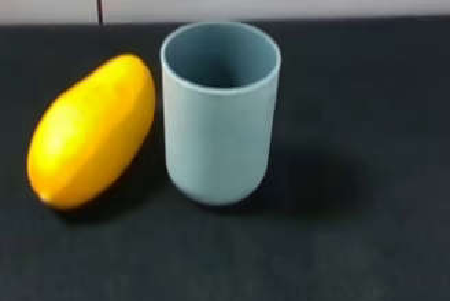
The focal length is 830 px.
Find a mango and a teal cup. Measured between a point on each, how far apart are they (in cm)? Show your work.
Mango: pixel (93, 129), depth: about 51.7 cm
Teal cup: pixel (220, 113), depth: about 47.8 cm
Gap across the image: about 7.9 cm
Depth gap = 51.7 - 47.8 = 3.9 cm
Total distance = sqrt(gap across the image^2 + depth gap^2) = sqrt(7.9^2 + 3.9^2) = 8.8 cm
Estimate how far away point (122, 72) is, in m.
0.555
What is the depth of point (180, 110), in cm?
49.1
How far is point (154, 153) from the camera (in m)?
0.578
